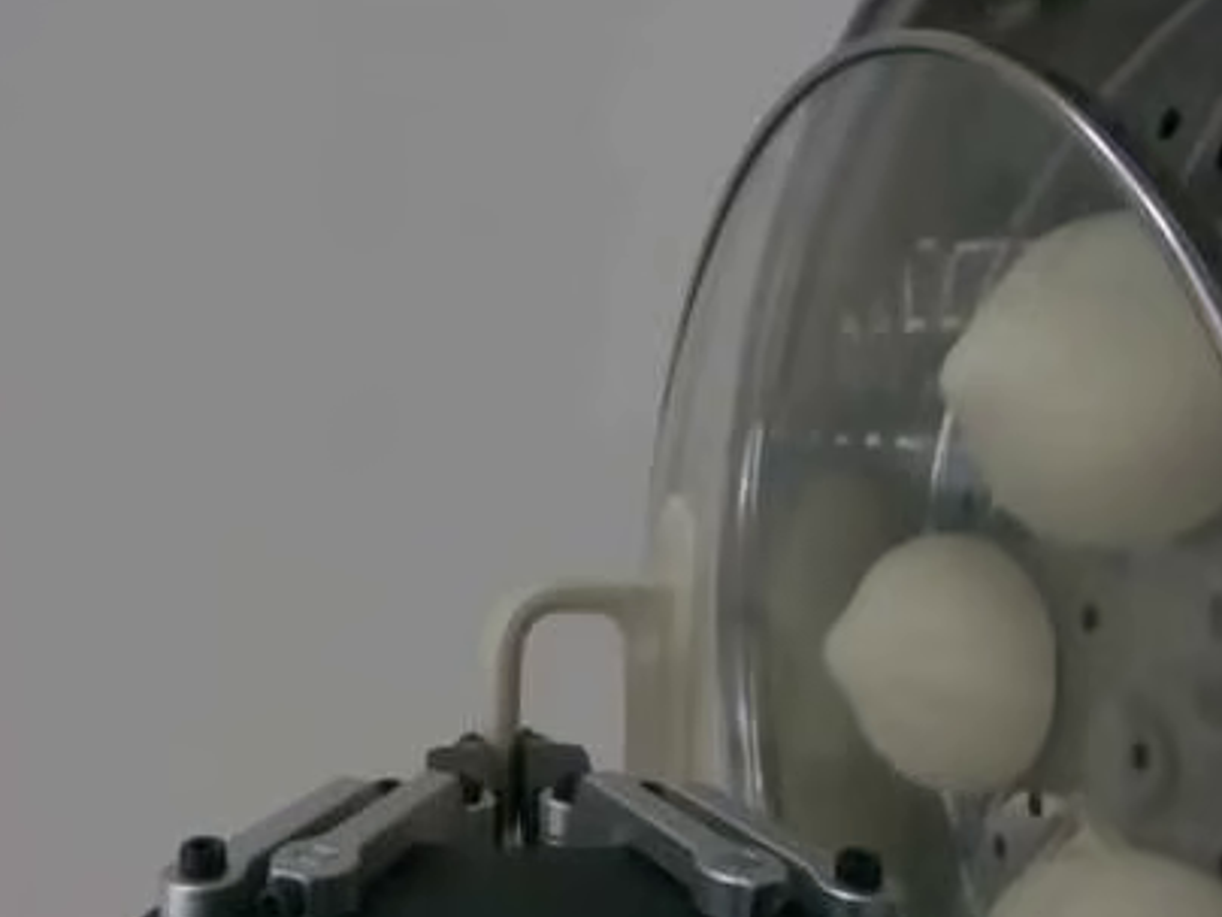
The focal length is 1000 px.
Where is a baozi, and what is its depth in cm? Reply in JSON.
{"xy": [945, 655], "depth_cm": 26.9}
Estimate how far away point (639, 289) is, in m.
0.514
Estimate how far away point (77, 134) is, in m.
0.492
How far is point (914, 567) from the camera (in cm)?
28.4
